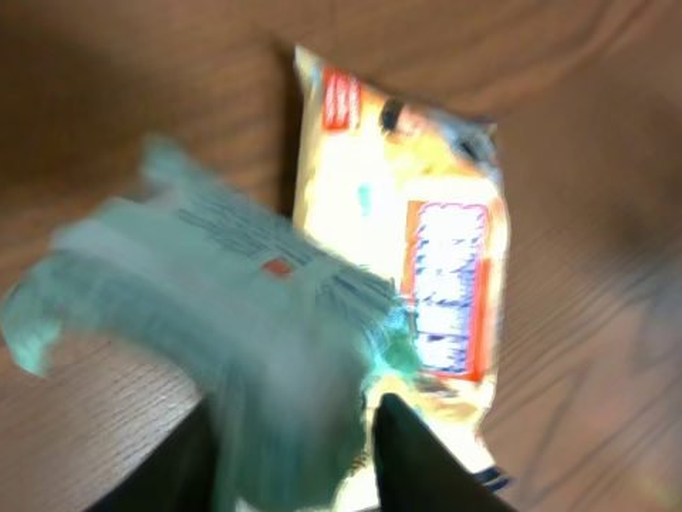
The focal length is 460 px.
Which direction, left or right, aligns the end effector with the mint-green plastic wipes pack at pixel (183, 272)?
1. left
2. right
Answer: 1
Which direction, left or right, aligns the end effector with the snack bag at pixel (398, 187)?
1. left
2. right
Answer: 2
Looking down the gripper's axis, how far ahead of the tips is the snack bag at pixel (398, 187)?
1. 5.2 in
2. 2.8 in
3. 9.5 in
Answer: 1
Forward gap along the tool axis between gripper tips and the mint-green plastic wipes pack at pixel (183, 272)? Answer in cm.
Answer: 1.0 cm.
